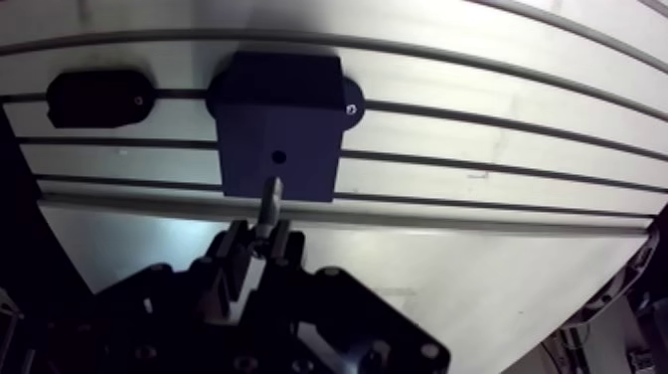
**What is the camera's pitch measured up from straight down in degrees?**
44 deg.

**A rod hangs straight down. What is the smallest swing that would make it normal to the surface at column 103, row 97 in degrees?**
19 deg.

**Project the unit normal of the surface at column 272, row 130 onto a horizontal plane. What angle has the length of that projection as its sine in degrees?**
1 deg.

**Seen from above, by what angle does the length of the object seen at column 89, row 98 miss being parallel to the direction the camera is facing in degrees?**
81 deg.

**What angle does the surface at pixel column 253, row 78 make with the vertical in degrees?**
1 deg.

